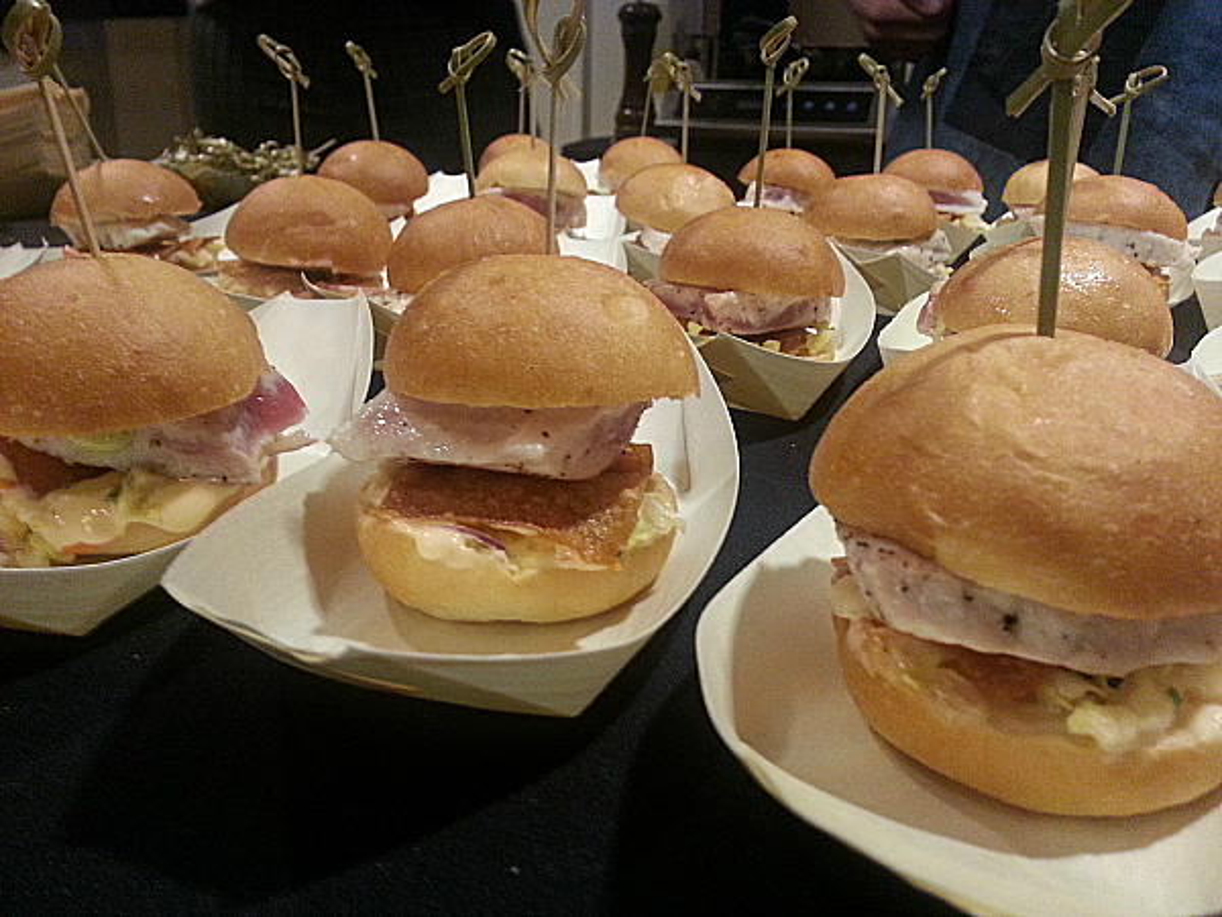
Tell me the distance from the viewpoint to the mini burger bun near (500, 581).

22.1 cm

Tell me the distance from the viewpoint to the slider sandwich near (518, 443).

23.0 cm

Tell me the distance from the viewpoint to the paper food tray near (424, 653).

22.6 cm

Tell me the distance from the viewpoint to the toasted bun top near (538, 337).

22.5 cm

